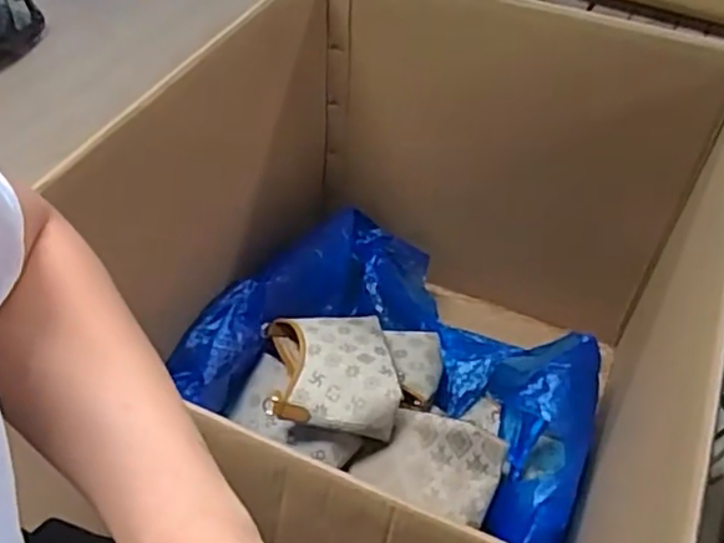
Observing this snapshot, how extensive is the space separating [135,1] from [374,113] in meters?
1.26

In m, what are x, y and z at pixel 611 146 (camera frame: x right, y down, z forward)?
(0.364, -0.183, 1.079)

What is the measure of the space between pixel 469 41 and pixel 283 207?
0.55 meters

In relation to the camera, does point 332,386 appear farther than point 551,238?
No

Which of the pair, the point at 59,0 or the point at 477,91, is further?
the point at 59,0

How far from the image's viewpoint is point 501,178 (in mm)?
1213

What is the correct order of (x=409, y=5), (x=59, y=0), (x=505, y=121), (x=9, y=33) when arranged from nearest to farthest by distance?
(x=409, y=5) < (x=505, y=121) < (x=9, y=33) < (x=59, y=0)

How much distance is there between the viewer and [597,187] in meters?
1.14

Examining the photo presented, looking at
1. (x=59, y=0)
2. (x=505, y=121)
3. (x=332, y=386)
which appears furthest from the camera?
(x=59, y=0)

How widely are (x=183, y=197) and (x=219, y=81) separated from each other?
11.97 inches

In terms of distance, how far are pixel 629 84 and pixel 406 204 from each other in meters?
0.46

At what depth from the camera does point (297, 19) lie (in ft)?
3.72

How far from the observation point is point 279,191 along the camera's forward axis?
56.11 inches

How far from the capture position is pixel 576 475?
0.90 metres

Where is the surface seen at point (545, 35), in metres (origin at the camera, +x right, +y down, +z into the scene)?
(0.243, -0.314, 0.974)

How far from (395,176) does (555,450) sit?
1.750 ft

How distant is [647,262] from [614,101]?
28.5 cm

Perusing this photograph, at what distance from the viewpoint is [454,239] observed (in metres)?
1.32

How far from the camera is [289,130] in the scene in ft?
4.35

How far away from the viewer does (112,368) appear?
12.72 inches

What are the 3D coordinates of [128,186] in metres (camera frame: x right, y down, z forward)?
(-0.491, -0.180, 1.506)

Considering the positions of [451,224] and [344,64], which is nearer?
[344,64]

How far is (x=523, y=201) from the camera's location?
121.9 cm
